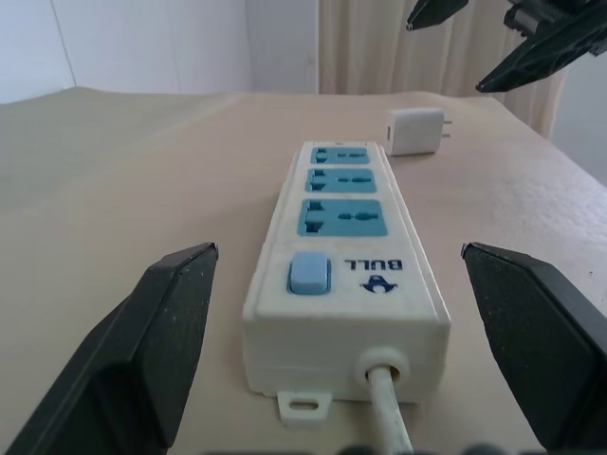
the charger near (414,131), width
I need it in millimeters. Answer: around 48 mm
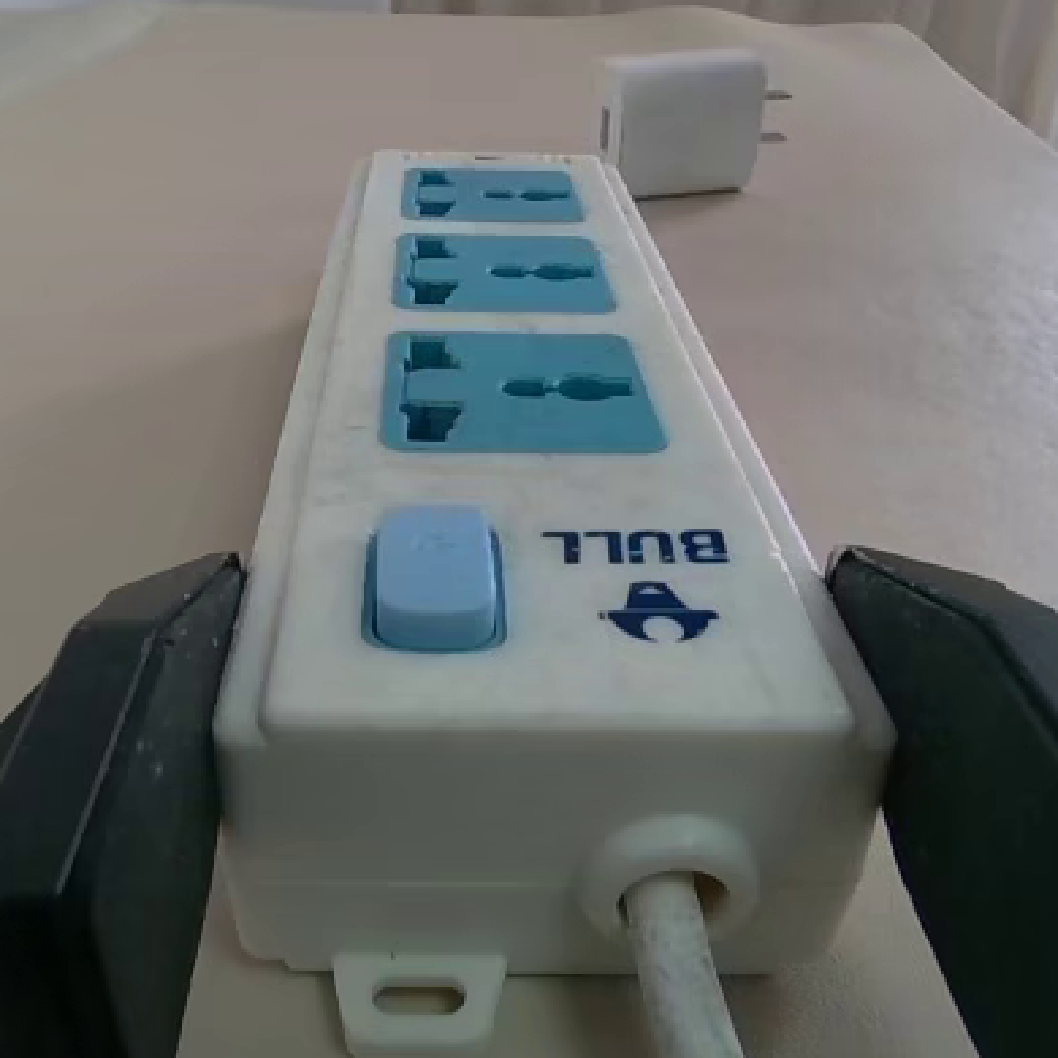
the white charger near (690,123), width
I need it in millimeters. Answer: around 47 mm
